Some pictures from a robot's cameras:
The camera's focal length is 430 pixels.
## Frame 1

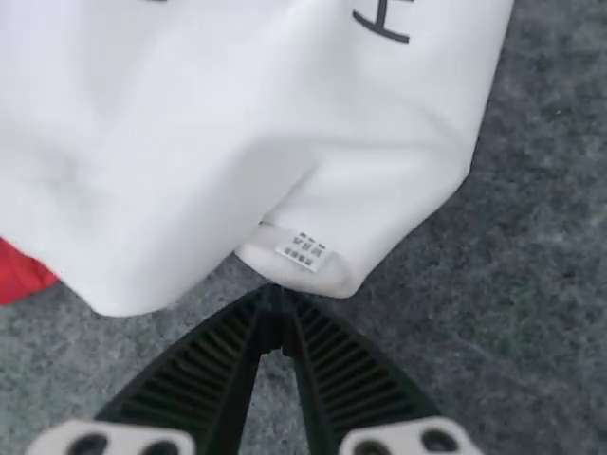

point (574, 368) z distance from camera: 12.5 centimeters
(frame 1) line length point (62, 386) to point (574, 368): 16.4 centimeters
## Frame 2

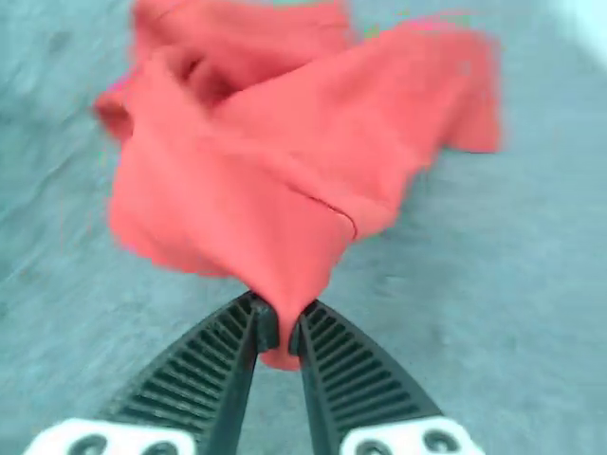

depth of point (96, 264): 28.6 centimeters
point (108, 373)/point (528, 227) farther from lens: point (528, 227)
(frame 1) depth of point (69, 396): 14.9 centimeters
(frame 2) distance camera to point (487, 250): 38.4 centimeters
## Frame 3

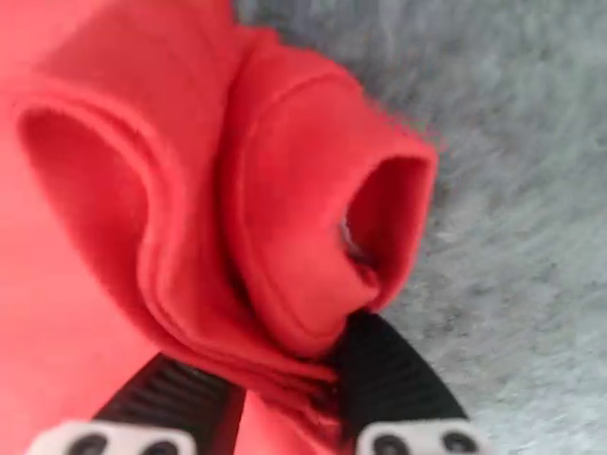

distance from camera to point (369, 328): 11.0 centimeters
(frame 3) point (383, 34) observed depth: 8.4 centimeters
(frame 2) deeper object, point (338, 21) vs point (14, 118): point (338, 21)
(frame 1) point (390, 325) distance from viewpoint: 13.4 centimeters
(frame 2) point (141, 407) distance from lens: 8.3 centimeters
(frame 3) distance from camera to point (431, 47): 8.5 centimeters
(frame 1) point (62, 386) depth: 14.9 centimeters
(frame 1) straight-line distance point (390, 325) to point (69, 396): 11.2 centimeters
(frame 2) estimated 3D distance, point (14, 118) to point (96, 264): 10.6 centimeters
